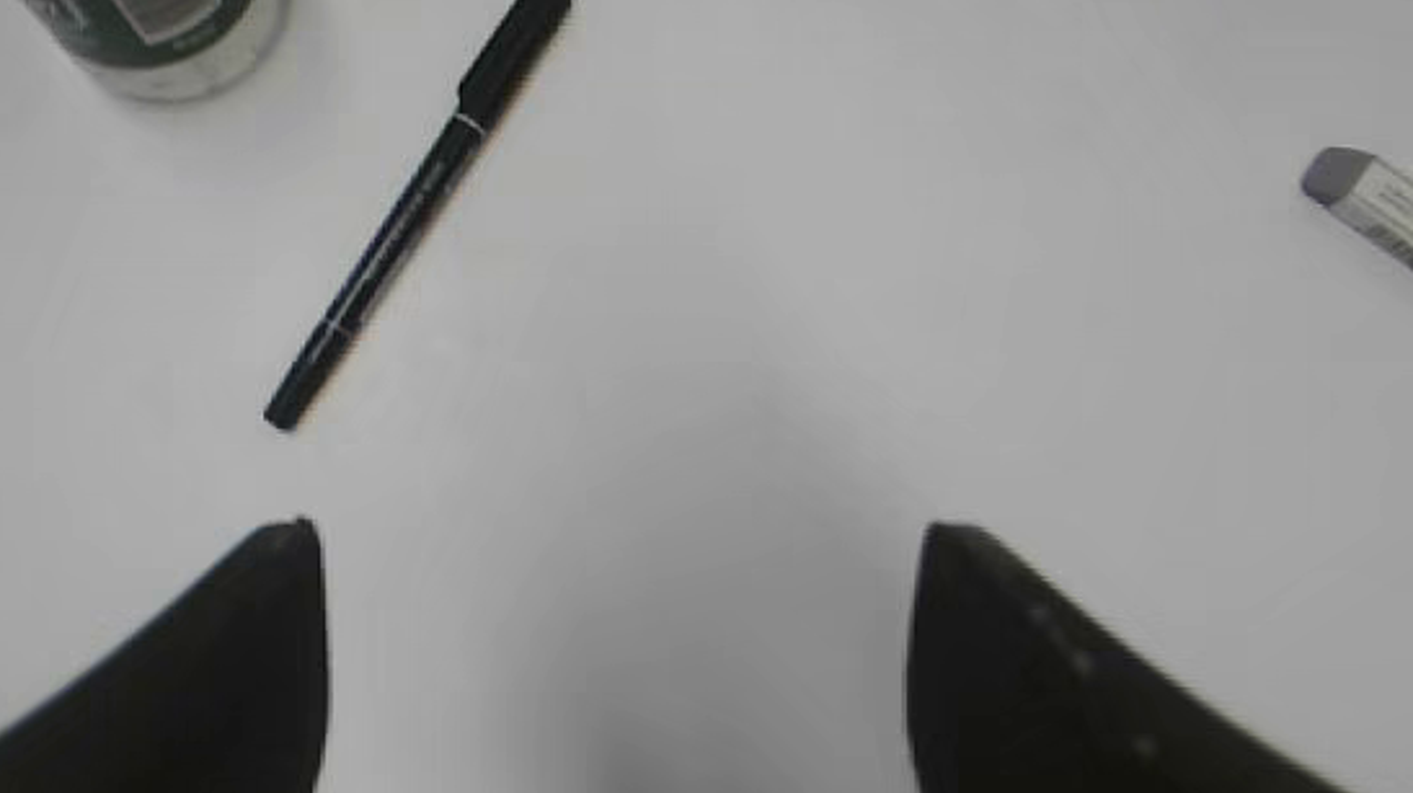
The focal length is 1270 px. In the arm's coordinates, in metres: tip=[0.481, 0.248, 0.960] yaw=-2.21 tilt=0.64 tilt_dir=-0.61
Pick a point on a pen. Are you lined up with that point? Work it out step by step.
Pen: pixel (530, 24)
Where the gripper would land, going straight down: (615, 635)
Offset right in the image ≈ -0.023 m
Offset up in the image ≈ 0.156 m
Image right, in the arm's axes = (cos(yaw), sin(yaw)) = (cos(-2.21), sin(-2.21)) = (-0.597, -0.803)
Image up, in the arm's axes = (-sin(yaw), cos(yaw)) = (0.803, -0.597)
Move = offset right × image right + offset up × image up = -0.023 × (-0.597, -0.803) + 0.156 × (0.803, -0.597) = (0.139, -0.075) m
Goal = tip + move = (0.481, 0.248) + (0.139, -0.075) = (0.620, 0.173) m
Length of the move = √(0.139² + (-0.075)²) = 0.158 m
Lined up (within 0.02 m)? 0.158 ≥ 0.02, so no
